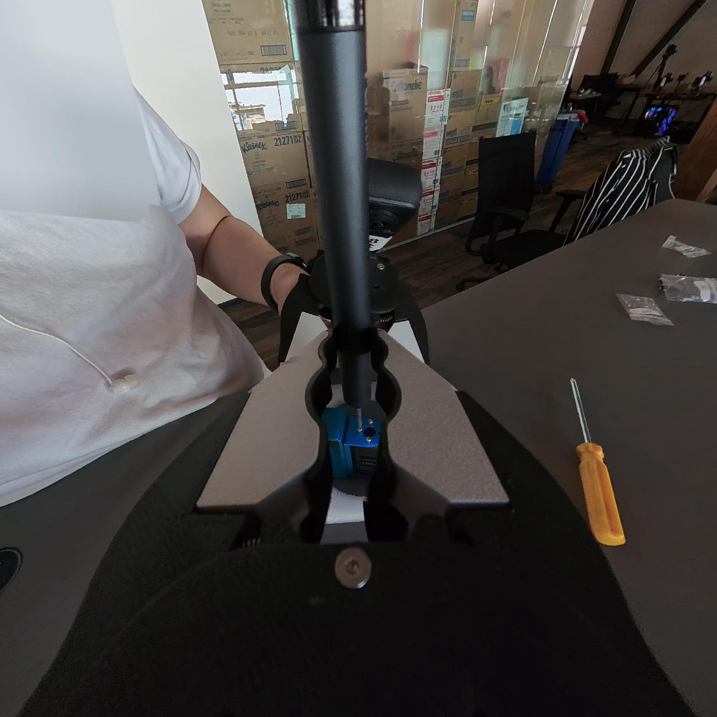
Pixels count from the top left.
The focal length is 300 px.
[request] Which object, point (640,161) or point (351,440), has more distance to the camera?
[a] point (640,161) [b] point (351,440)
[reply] a
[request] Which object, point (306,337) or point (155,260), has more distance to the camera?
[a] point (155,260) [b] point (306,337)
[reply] a
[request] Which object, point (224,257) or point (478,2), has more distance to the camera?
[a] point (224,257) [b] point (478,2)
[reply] b
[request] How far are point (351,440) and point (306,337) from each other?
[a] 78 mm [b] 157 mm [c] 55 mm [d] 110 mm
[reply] a
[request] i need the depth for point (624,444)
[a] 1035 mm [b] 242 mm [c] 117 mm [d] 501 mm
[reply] b
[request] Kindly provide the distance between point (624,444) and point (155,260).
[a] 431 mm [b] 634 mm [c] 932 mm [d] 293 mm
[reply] a
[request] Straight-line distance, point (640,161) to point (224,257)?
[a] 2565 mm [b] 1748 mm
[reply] b
